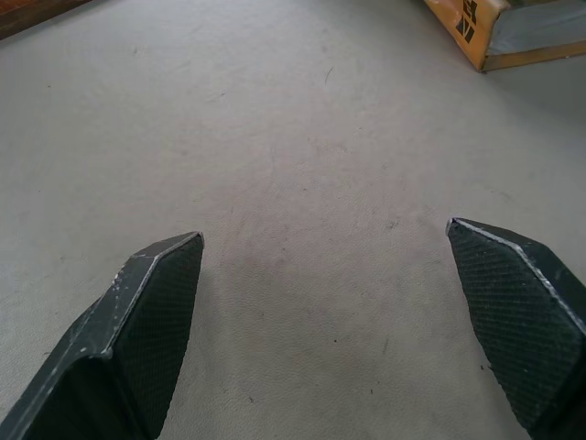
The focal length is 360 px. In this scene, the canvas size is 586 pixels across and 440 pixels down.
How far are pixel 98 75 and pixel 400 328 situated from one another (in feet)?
0.524

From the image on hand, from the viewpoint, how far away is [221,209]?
120mm

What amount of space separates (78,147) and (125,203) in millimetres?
36

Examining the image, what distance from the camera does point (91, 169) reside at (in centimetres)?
13.1

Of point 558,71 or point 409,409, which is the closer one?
point 409,409

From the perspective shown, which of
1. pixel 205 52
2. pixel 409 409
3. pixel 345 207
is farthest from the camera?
pixel 205 52

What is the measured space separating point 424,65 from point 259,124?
0.076m

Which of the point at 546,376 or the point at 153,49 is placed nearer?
the point at 546,376

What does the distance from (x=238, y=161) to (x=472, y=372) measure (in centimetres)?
9.6

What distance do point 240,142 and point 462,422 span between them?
0.109 metres

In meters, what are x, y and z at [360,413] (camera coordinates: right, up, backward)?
(0.016, -0.047, -0.087)

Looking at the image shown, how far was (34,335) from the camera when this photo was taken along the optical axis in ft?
0.334

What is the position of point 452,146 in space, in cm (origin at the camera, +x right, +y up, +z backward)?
(5.7, 2.7, -12.9)

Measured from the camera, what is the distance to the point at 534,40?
0.141 meters

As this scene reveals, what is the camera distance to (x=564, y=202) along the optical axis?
0.114 meters

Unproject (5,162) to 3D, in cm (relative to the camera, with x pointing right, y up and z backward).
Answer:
(-10.8, 2.2, -13.4)

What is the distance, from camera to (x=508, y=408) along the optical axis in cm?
8.5

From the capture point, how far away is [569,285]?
0.208ft

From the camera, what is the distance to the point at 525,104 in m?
0.139

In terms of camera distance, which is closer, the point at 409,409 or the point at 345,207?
the point at 409,409

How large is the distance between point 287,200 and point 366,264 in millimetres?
34

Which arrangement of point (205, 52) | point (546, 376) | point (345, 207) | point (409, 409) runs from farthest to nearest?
point (205, 52), point (345, 207), point (409, 409), point (546, 376)

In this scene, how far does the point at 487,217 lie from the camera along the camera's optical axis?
0.113 m
